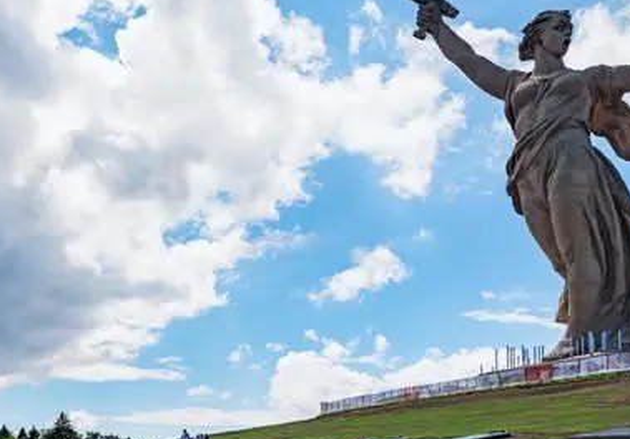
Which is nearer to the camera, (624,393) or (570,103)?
(624,393)

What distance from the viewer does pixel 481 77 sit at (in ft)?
99.4

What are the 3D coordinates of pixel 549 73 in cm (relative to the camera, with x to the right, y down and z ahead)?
(588, -365, 2860)

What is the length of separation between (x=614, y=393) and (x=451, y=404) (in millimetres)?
4209

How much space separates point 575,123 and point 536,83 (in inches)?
59.4

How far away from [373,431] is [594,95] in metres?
11.9

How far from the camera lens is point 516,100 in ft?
95.5

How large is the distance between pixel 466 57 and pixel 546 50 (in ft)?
8.46

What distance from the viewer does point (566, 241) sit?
2755 cm

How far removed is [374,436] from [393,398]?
10.6 metres

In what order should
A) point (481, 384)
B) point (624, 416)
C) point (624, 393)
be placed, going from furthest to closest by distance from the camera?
point (481, 384) > point (624, 393) > point (624, 416)

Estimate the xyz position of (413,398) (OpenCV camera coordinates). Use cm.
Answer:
(244, 443, 2867)

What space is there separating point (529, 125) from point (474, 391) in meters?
6.77

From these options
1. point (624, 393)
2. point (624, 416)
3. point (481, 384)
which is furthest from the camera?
point (481, 384)

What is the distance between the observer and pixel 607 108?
94.7 ft

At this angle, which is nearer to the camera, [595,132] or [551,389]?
[551,389]

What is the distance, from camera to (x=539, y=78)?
28.6 meters

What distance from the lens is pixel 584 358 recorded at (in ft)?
82.3

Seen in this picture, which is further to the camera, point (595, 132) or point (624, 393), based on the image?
point (595, 132)

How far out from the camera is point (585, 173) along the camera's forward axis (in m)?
27.5

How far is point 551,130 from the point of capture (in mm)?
27900

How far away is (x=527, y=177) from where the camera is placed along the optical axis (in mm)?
28509

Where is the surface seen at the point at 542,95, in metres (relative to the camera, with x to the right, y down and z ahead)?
(5.66, -3.08, 28.37)
